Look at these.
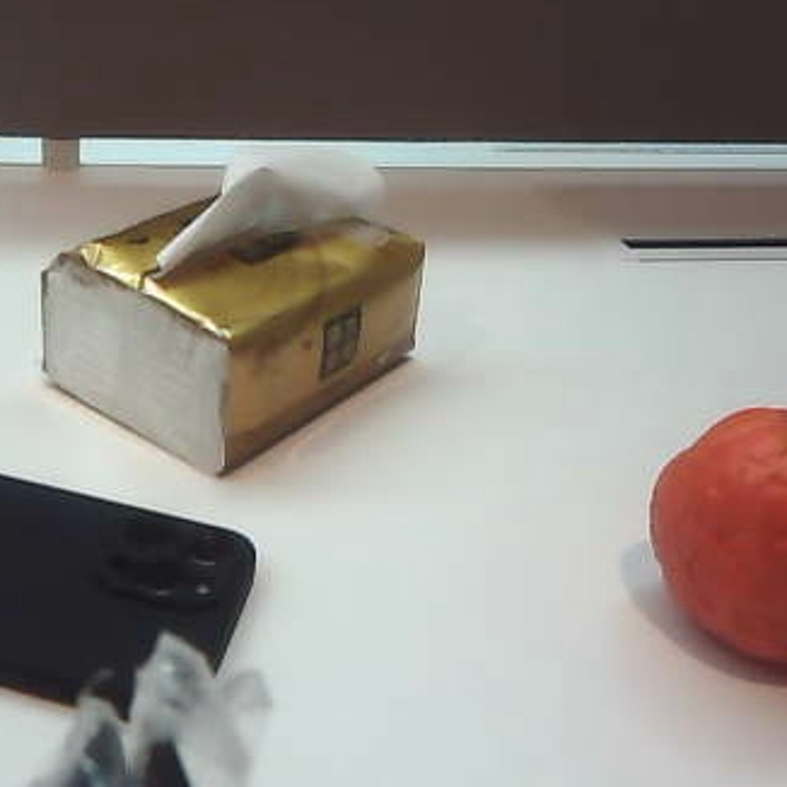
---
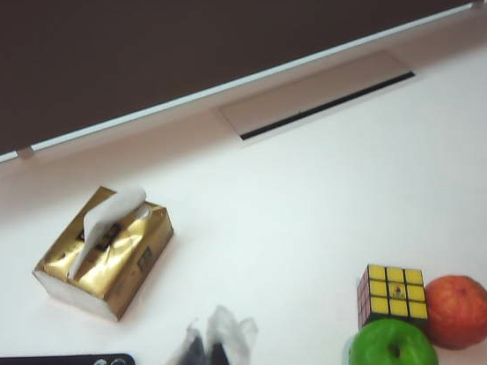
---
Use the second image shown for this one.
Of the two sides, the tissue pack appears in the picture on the left.
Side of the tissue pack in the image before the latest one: left.
